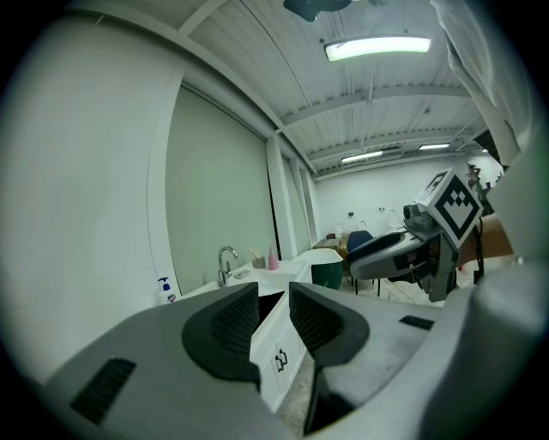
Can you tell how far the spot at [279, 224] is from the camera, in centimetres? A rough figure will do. Roughly 202 centimetres from the viewpoint.
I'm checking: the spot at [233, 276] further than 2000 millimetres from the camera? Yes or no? no
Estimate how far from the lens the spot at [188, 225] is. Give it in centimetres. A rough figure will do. Roughly 78 centimetres.
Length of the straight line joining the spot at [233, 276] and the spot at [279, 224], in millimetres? It comes to 1242 millimetres.
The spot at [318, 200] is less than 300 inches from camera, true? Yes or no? yes
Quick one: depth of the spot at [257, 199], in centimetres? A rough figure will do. Roughly 164 centimetres from the viewpoint.
